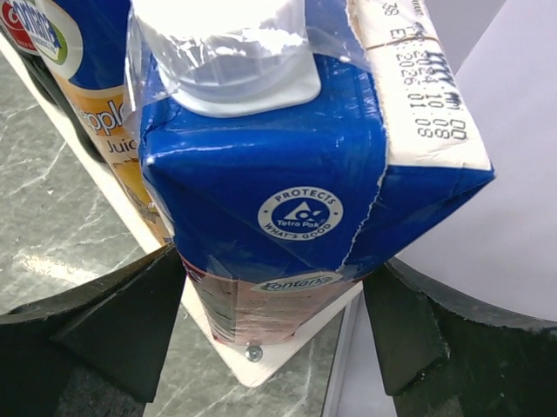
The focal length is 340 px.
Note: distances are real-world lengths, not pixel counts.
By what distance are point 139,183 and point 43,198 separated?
62.2 centimetres

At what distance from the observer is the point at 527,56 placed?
34.1cm

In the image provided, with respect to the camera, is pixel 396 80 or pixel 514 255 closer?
pixel 396 80

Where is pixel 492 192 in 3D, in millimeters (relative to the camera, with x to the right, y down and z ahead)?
(201, -14, 329)

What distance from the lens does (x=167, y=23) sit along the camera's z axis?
57 mm

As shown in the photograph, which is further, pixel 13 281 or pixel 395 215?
pixel 13 281

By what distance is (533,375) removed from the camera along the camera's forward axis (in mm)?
48

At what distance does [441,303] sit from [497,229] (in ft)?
0.884

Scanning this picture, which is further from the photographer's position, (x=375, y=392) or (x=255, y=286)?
(x=375, y=392)

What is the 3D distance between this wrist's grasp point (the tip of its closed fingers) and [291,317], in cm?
3.4

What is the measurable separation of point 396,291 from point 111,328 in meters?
0.078

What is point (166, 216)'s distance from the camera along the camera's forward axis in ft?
0.229

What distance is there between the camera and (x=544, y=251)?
0.242 meters

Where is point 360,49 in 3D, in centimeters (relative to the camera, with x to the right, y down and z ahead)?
(1.5, -3.0, 6.6)

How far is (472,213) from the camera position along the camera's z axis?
353 mm

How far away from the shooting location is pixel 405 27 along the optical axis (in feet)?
0.235

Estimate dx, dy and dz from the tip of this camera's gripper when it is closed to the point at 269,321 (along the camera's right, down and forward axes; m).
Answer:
(-0.002, 0.036, 0.012)

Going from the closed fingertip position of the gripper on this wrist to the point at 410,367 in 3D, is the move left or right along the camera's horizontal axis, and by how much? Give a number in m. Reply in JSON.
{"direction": "right", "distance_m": 0.038}

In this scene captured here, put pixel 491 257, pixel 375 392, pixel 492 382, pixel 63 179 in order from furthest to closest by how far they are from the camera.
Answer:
1. pixel 63 179
2. pixel 375 392
3. pixel 491 257
4. pixel 492 382

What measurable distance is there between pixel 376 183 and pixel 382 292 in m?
0.064

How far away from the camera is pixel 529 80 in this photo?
12.80 inches

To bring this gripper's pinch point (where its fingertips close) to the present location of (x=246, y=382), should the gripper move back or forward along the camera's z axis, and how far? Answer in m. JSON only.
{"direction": "forward", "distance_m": 0.089}

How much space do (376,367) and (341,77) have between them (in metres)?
0.502

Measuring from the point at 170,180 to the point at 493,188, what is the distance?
1.148 feet

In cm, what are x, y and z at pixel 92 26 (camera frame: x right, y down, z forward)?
(-5.4, -5.1, 9.6)

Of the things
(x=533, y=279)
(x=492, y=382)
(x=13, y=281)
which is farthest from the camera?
(x=13, y=281)

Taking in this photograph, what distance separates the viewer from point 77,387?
7.3 cm
